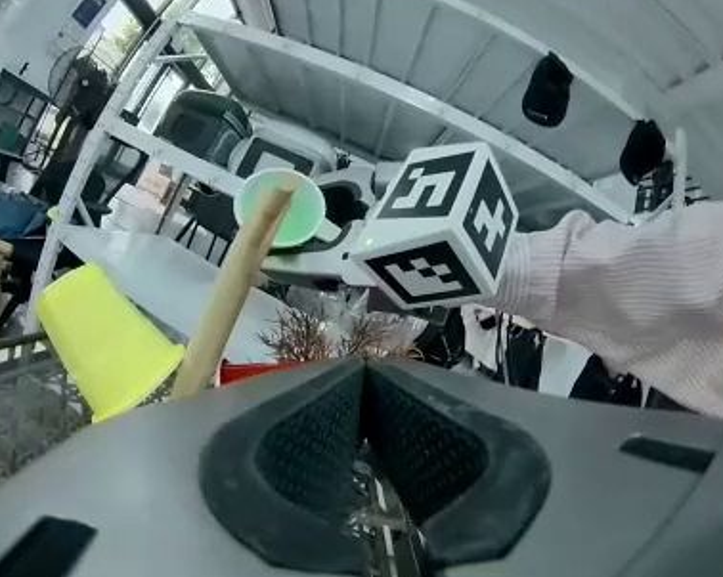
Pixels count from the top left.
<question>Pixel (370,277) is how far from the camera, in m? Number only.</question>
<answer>0.193</answer>
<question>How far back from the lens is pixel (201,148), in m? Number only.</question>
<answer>0.777</answer>
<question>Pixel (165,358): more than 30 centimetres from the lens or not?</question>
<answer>No.</answer>
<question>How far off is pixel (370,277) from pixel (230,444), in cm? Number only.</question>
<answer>14.2</answer>
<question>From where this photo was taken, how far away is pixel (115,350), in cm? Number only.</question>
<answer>12.8</answer>
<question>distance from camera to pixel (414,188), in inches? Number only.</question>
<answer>6.3</answer>
